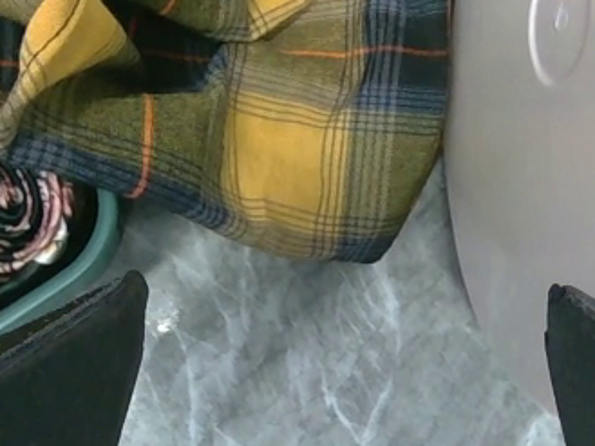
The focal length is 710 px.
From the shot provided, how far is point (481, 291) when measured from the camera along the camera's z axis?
0.257 metres

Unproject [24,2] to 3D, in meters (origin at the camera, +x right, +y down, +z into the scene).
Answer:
(-0.072, -0.059, 0.196)

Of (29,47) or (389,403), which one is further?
(389,403)

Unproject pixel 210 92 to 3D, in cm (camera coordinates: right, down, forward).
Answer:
(-2.9, -4.4, 24.4)

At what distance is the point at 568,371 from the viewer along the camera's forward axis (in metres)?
0.129

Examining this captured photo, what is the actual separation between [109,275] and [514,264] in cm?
16.3

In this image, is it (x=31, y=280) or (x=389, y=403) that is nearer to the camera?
(x=31, y=280)

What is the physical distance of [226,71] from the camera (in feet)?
0.836

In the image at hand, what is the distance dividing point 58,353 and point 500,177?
163 mm

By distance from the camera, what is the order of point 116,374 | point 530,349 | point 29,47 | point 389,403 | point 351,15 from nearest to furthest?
point 116,374 → point 29,47 → point 530,349 → point 351,15 → point 389,403

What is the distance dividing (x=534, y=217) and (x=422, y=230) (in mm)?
110

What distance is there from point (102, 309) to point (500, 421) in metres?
0.223

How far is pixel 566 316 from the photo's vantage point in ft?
0.428

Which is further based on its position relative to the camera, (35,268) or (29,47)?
(35,268)

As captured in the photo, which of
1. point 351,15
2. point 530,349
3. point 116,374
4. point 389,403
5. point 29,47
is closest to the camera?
point 116,374

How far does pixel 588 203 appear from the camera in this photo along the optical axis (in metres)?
0.169

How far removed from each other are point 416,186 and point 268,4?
9.3cm

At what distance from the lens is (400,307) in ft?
1.004

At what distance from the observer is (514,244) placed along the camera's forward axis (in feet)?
0.729

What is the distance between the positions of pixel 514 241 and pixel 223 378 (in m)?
0.136

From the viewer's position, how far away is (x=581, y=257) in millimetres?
175

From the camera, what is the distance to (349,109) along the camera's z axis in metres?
0.277

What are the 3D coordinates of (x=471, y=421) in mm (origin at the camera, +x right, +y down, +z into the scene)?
(76, 86, 301)
